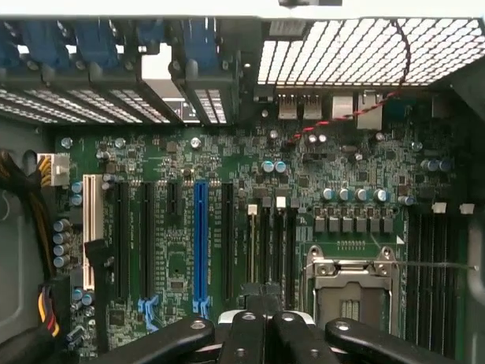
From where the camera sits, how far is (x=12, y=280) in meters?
0.206

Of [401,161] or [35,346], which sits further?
[401,161]

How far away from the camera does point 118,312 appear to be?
0.791 ft

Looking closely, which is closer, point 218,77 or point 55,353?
point 218,77

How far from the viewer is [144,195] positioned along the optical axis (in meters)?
0.231

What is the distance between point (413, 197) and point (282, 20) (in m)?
0.200

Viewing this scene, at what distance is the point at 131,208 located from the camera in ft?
0.792

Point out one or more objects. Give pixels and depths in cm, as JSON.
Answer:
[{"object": "motherboard", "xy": [177, 255], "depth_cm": 24.2}, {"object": "open processor socket", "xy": [352, 287], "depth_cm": 23.8}]

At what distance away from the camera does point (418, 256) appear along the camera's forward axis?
240 millimetres

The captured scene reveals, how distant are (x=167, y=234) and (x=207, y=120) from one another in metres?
0.094

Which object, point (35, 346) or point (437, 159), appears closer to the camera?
point (35, 346)

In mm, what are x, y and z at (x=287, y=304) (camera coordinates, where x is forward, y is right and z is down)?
(239, 35, 95)

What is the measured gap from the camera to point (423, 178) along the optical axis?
0.794 feet

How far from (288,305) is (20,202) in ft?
0.683

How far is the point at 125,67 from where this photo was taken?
131mm

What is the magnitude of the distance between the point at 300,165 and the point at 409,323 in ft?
0.497

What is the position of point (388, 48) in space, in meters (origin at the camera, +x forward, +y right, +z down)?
(0.146, 0.068, -0.063)

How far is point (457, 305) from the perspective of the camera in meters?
0.242
